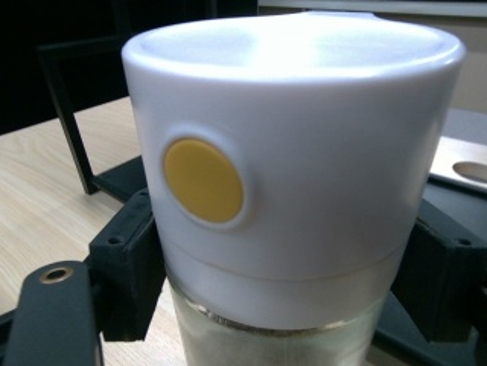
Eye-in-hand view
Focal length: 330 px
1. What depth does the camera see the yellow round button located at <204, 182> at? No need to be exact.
5 centimetres.
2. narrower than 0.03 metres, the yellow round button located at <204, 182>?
Yes.
